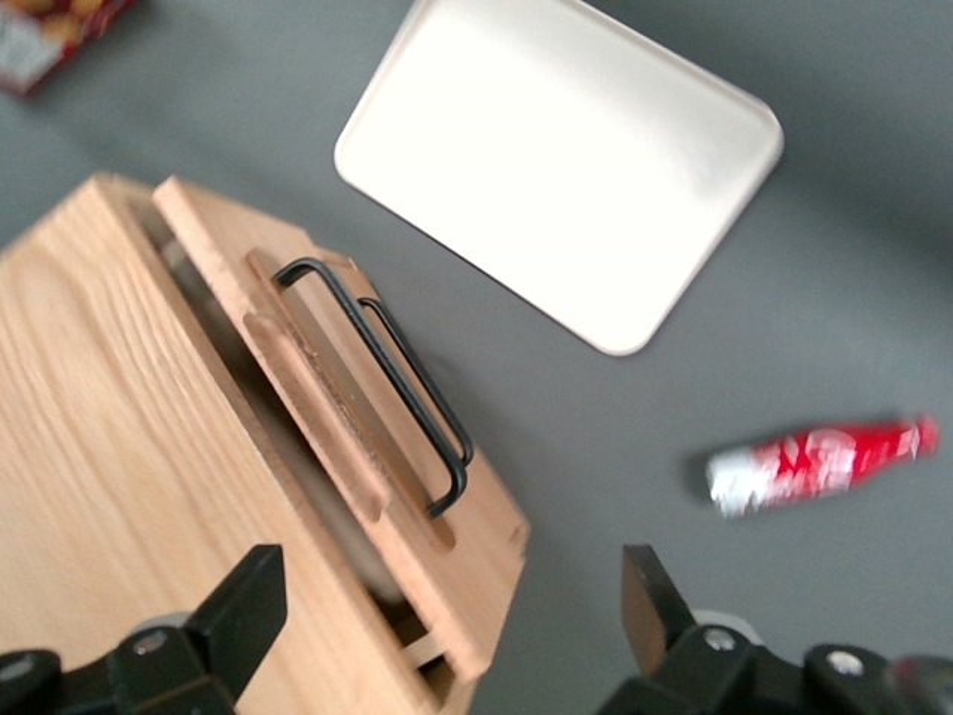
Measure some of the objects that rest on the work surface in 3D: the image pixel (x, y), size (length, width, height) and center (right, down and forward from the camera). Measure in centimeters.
red snack package: [824, 461], [19.7, 5.5, 4.0], [31.1, 9.3, 51.4] cm

